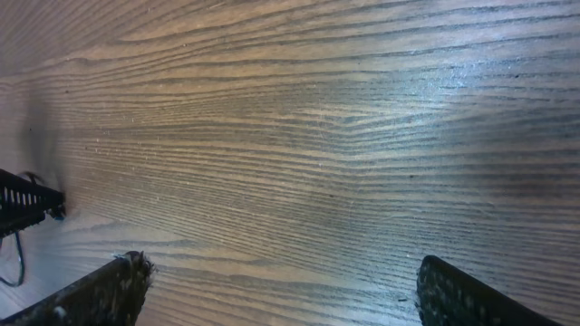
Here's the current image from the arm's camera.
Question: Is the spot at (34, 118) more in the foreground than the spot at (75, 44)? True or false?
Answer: false

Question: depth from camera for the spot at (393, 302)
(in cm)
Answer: Measured from the camera, the spot at (393, 302) is 15.3 cm away.

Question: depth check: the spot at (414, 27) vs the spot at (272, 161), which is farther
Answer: Given the spot at (414, 27) and the spot at (272, 161), the farther one from the lens is the spot at (272, 161).

